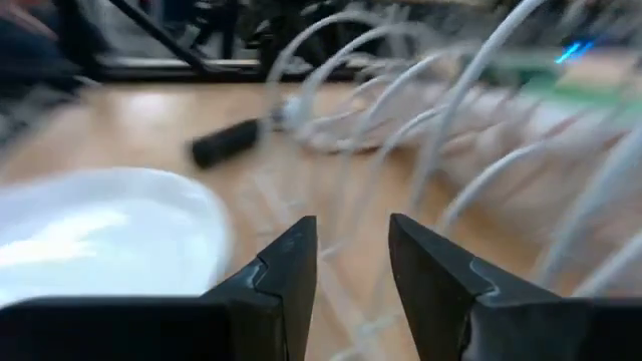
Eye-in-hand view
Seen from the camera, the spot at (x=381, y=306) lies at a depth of 26 centimeters.
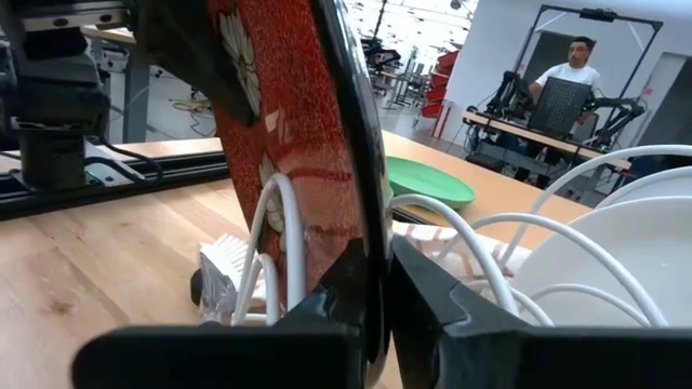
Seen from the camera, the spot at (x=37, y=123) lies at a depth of 35 centimeters.
